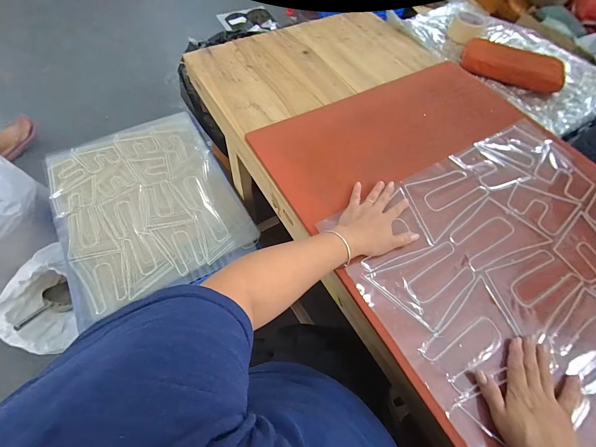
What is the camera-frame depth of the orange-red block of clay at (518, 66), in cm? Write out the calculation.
Opposite edges: (461, 54), (564, 81)
Real span parallel to the image plane ≈ 29.7 cm
Span in the image = √((564 − 461)² + (81 − 54)²) = 106 px
Focal length ≈ 280 px
Depth = focal length × real span ÷ span in the image = 280 × 29.7 ÷ 106 = 78.5 cm
